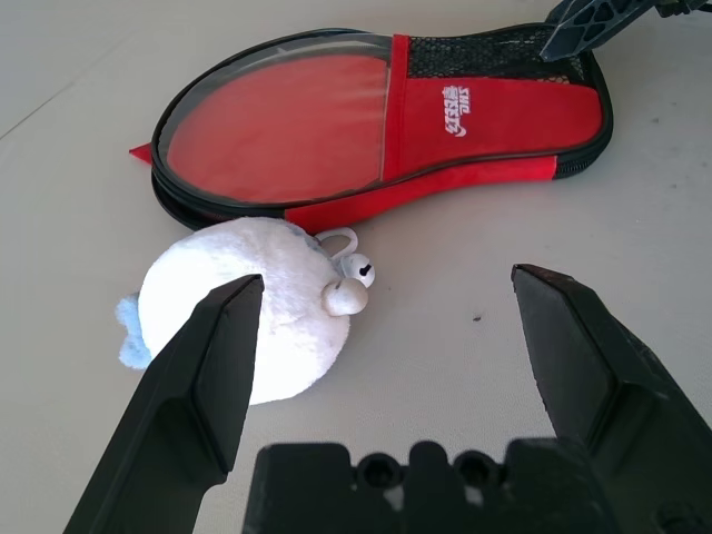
Which has the larger depth value, the paddle near x=279, y=134 or the spot at x=602, y=209? Reply in plain English.
Probably the paddle near x=279, y=134.
The paddle near x=279, y=134 from the spot at x=162, y=177, distance in centimetres? A rough figure will do. Reply in plain English.
roughly 8 centimetres
Measure the straight-line distance from the spot at x=15, y=308 to the spot at x=374, y=326. Measure in centimetres. A rough figure will do. Reply in plain English.
My estimate is 22 centimetres.
How far from the spot at x=586, y=476 is the spot at x=45, y=295 in centimetres? A rough figure will do. Reply in plain English.
roughly 30 centimetres
Next, the distance between the spot at x=602, y=209 and the spot at x=463, y=463. Measure in centimetres. A rough figure will do. Reply in plain English.
Around 23 centimetres, point to point.
how far away is the spot at x=586, y=476 from the camera in this shot
Measure in centimetres. A rough figure will do. Reply in plain English.
6 centimetres from the camera.
